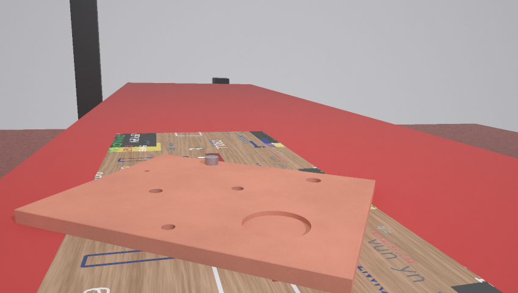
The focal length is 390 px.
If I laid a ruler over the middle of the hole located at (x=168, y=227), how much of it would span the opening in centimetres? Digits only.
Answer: 0.8
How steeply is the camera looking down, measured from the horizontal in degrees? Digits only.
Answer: 12
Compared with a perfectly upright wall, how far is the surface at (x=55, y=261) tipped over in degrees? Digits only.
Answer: 89
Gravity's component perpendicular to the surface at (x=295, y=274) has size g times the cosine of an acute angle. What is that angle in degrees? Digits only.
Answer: 90
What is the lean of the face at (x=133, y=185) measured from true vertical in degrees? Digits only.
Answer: 90
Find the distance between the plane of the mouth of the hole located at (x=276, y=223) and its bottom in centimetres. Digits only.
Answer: 0.3
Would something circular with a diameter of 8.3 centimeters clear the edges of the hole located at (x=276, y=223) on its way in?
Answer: No
